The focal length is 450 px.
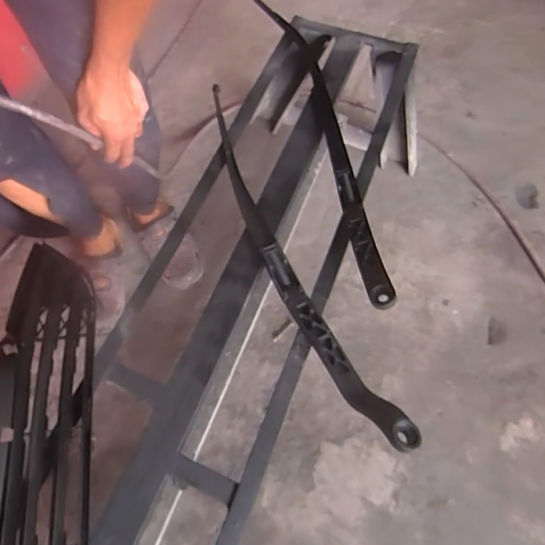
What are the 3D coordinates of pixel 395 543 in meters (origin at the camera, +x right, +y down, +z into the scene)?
(0.210, 0.466, 0.859)

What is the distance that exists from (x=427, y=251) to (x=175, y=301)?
0.585 m

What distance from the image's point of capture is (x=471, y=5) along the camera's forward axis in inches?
57.63

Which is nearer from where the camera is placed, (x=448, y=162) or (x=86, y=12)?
(x=86, y=12)

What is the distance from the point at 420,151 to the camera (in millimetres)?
1138

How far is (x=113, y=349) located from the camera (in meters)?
0.618

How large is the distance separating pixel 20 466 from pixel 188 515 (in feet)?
1.407

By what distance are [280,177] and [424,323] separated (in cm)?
48.6

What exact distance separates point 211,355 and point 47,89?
37.27 inches

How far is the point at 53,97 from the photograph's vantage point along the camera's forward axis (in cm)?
113.7

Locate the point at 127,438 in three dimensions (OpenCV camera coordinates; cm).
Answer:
(-18.7, 20.8, 58.3)

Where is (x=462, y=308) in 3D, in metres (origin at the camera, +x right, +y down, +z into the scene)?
(0.403, 0.070, 1.008)

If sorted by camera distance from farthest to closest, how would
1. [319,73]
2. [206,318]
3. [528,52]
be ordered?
1. [528,52]
2. [319,73]
3. [206,318]

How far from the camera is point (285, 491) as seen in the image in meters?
0.865

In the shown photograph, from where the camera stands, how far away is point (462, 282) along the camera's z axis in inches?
40.48

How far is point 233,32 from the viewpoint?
129.7 cm

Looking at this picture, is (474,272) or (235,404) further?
(474,272)

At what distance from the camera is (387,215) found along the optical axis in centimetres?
108.6

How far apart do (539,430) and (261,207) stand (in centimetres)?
69.7

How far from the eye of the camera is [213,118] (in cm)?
114.0

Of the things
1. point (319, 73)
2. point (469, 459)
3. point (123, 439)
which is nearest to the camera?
point (123, 439)

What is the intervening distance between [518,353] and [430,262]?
244 mm

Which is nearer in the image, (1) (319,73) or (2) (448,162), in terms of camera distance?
(1) (319,73)
